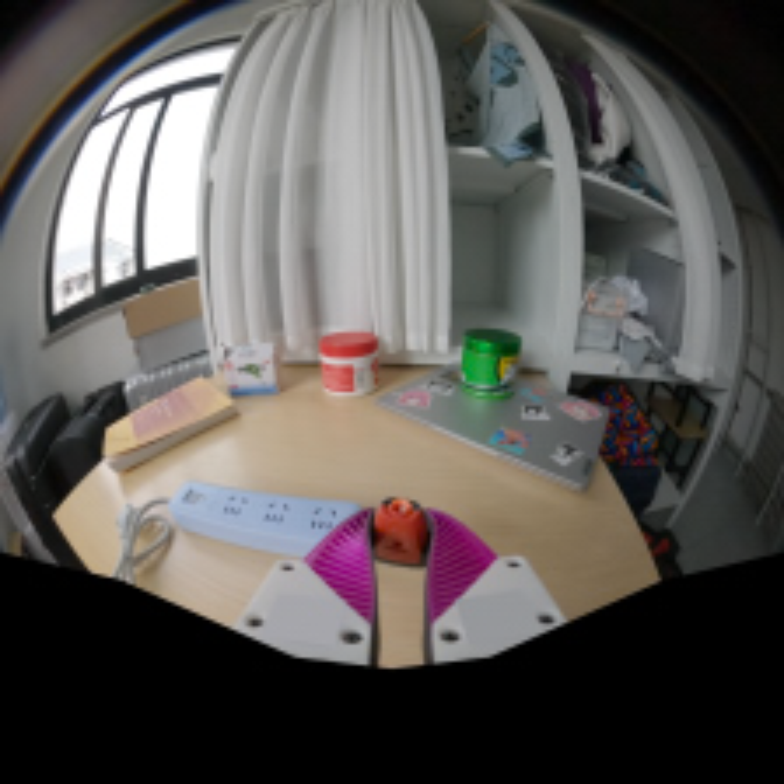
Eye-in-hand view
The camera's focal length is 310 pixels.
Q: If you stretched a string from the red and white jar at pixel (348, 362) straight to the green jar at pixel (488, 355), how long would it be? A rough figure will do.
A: About 8 inches.
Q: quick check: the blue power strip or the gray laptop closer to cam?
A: The blue power strip.
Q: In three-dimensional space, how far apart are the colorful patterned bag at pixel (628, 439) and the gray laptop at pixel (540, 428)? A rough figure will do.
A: About 19 inches.
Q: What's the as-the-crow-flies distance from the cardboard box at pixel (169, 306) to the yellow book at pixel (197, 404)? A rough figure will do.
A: About 20 inches.
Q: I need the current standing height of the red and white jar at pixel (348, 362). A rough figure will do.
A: About 3 inches.
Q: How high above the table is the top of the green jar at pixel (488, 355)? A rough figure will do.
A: About 4 inches.
